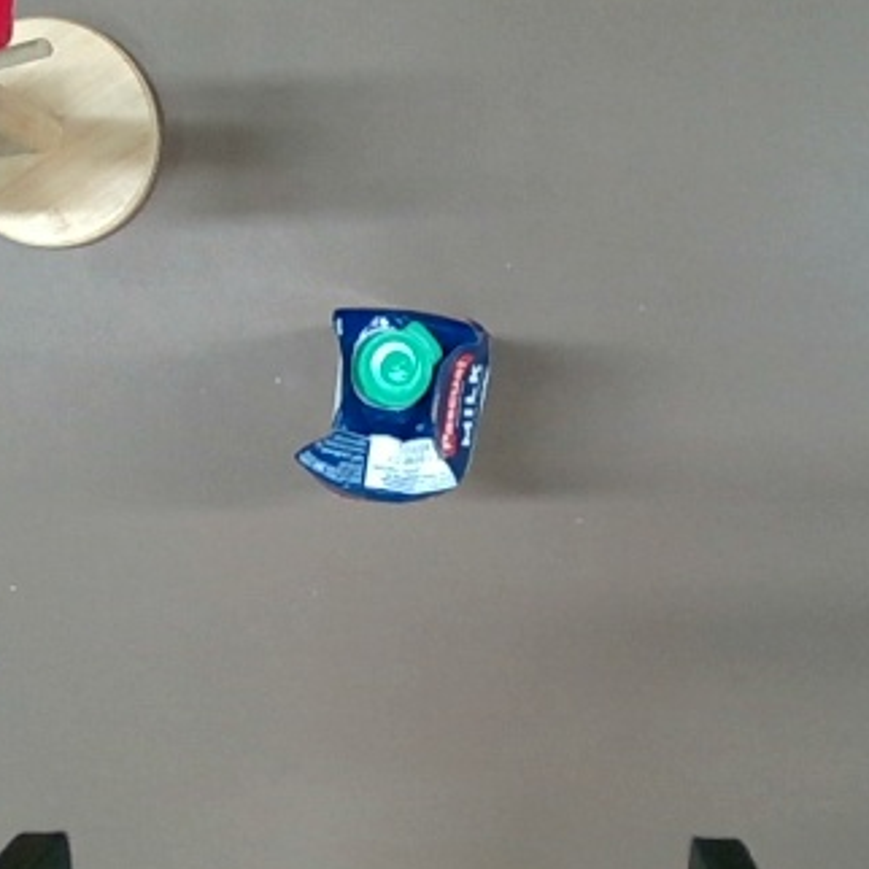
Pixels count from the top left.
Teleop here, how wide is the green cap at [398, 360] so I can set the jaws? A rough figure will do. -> 3 centimetres.
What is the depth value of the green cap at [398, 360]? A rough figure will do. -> 42 centimetres.
